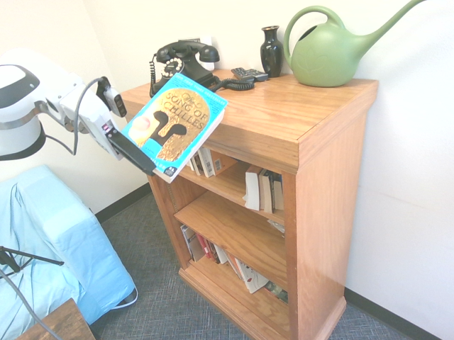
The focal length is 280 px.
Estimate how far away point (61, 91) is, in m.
0.45
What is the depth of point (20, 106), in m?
0.47
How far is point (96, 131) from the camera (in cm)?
48.0
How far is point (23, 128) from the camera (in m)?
0.50
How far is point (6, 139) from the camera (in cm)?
49.9
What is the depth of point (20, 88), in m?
0.46
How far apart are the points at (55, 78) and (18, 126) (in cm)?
10.8
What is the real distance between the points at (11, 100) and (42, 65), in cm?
9.7
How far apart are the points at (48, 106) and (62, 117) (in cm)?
3.1
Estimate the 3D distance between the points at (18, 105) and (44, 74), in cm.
7.8
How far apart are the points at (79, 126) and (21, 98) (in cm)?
9.7
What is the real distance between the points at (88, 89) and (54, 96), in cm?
5.8
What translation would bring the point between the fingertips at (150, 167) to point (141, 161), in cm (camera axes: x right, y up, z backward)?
-1.2, 1.1, 1.7
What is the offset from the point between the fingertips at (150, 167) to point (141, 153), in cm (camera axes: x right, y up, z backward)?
-1.3, 2.6, 1.4
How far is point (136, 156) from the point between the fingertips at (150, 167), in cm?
3.4
